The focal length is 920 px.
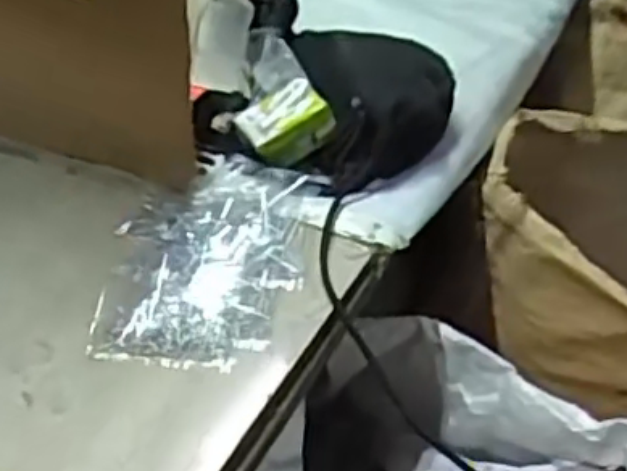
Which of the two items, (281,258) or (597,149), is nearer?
(281,258)

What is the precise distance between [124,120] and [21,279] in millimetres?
222

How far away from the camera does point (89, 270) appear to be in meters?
0.66

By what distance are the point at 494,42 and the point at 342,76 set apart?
17.53 inches

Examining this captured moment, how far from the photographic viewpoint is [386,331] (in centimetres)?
85.4

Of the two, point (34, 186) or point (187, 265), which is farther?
point (34, 186)

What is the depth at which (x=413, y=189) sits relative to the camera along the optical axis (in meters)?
0.82

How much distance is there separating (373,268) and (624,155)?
51.3 cm

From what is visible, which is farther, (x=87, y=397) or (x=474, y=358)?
(x=474, y=358)

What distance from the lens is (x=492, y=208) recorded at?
0.92 metres

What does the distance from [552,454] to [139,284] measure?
348 millimetres

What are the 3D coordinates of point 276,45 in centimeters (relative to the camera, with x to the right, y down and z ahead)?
(-3.6, -17.5, 85.7)

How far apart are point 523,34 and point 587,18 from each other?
1.193 ft

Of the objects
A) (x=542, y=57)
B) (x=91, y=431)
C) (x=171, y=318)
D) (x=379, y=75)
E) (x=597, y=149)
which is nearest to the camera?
(x=91, y=431)

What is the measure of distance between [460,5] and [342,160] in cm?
60.8

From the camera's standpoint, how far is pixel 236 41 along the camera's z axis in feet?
3.16

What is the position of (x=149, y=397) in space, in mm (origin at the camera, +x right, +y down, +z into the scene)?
(-103, 102, 567)

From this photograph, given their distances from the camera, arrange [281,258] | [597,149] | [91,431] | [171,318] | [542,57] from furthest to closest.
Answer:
1. [542,57]
2. [597,149]
3. [281,258]
4. [171,318]
5. [91,431]

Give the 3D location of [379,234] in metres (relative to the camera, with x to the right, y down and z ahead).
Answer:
(0.051, 0.000, 0.740)

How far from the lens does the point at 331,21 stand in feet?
4.41

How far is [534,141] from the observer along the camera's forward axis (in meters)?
1.09

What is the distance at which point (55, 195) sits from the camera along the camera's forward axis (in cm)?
75.8

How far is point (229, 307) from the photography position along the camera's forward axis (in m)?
0.63
